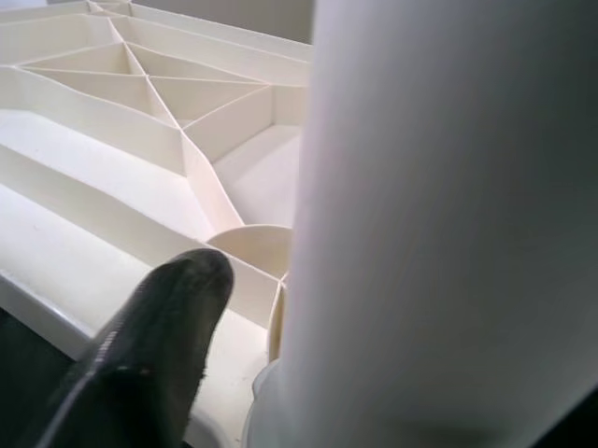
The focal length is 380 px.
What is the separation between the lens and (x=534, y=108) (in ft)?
0.163

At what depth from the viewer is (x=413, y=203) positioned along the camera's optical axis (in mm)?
60

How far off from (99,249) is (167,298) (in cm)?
12.0

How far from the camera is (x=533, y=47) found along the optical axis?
4.7 centimetres

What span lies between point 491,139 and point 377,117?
0.71 inches

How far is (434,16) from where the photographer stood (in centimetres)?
5.2

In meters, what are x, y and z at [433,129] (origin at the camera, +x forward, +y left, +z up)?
(0.056, -0.020, 0.013)

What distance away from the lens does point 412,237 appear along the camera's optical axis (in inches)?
2.44

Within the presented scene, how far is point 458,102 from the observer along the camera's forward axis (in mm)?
54

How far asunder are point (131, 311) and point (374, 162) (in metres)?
0.048

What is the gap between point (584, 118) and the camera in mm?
47

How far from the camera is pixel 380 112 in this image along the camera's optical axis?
0.062m

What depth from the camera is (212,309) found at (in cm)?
8.1

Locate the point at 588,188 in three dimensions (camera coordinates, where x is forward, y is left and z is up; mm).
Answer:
(50, -38, 4)

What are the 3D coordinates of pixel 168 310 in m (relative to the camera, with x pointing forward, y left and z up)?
(0.066, 0.023, -0.016)

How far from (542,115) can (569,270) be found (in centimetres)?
2.3
